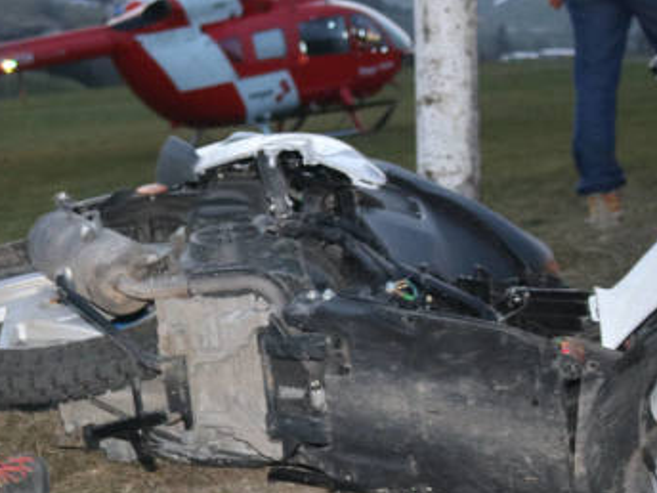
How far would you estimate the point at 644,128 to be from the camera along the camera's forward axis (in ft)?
56.6

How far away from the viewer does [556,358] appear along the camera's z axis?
9.33 ft

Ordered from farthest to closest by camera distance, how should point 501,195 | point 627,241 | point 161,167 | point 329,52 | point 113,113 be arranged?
point 113,113, point 329,52, point 501,195, point 627,241, point 161,167

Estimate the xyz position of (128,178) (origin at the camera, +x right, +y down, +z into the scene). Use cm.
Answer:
(-264, -90, 1607)

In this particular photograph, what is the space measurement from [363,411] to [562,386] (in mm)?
517

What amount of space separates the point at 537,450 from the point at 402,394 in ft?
1.21

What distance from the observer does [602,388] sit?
2837 mm

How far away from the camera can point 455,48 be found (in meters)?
6.33

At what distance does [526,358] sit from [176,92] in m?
16.5

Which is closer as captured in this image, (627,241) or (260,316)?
(260,316)

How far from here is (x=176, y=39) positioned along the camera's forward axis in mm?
18670

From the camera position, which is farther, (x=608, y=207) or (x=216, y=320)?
(x=608, y=207)

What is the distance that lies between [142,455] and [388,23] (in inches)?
714

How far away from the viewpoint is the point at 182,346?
3415mm

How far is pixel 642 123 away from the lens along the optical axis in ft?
59.9

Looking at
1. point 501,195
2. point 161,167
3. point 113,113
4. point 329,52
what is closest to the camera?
point 161,167

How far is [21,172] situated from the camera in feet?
61.3

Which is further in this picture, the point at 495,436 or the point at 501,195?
the point at 501,195

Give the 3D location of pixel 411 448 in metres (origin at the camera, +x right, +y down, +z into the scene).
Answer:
(0.21, 0.50, 3.01)

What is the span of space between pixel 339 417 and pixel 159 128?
1047 inches

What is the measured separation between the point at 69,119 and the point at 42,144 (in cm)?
1122

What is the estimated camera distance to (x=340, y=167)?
3.98 metres

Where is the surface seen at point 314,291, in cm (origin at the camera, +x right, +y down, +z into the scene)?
(-4, 12, 327)
